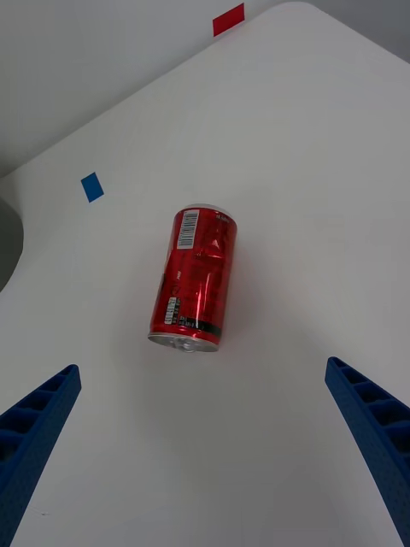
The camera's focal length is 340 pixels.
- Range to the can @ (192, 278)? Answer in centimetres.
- 23.4 centimetres from the camera.
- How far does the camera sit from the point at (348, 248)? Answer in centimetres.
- The point at (348, 248) sits about 26.5 centimetres away.
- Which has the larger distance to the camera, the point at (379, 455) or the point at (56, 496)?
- Probably the point at (56, 496).
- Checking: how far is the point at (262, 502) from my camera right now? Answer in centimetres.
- Roughly 21.4 centimetres from the viewpoint.
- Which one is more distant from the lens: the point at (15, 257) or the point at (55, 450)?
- I'd go with the point at (15, 257).
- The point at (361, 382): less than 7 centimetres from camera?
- no
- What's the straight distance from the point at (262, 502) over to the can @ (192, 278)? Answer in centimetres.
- I get 15.3 centimetres.
